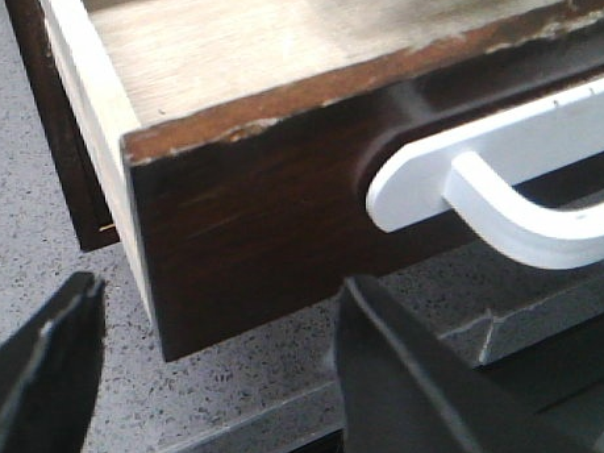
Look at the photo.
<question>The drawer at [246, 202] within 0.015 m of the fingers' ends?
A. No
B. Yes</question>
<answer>A</answer>
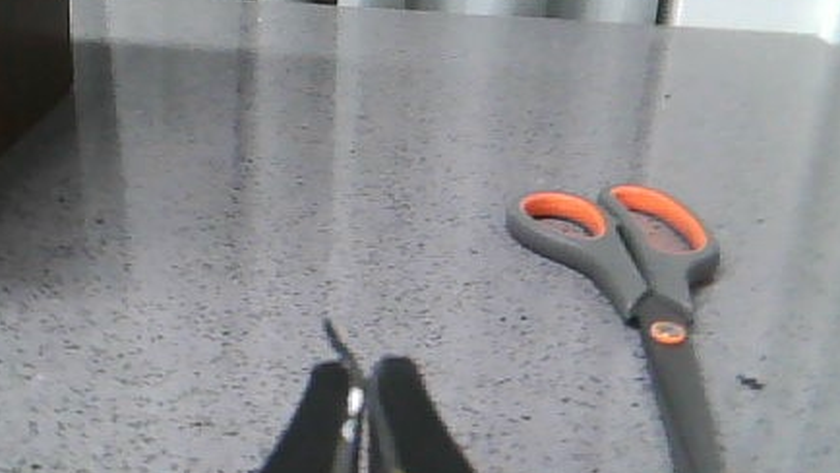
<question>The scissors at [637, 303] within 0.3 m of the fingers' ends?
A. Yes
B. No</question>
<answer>A</answer>
